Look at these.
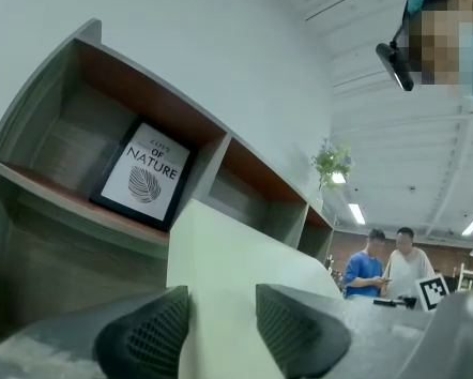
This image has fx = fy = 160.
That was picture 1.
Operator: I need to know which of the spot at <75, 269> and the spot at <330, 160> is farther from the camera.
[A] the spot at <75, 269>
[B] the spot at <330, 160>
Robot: B
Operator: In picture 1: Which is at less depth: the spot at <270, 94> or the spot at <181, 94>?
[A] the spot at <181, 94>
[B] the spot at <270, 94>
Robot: A
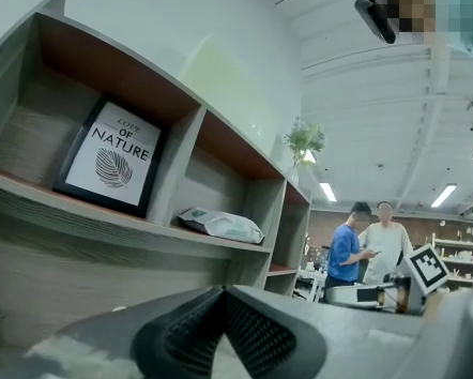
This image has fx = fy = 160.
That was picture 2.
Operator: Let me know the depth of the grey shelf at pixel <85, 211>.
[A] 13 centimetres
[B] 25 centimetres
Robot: A
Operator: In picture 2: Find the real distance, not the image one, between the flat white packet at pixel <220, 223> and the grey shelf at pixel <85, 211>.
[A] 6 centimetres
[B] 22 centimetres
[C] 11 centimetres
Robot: B
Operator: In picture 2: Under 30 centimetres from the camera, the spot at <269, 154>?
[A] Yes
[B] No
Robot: B
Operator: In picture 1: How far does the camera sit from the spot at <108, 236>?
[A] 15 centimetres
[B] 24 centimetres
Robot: B
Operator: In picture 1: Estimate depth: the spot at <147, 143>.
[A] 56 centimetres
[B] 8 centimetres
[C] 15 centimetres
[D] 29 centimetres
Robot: D
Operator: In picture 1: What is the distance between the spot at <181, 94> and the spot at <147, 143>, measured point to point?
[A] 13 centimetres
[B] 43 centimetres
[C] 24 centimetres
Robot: A
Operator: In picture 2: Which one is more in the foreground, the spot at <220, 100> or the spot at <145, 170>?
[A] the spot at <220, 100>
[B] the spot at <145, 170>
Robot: B
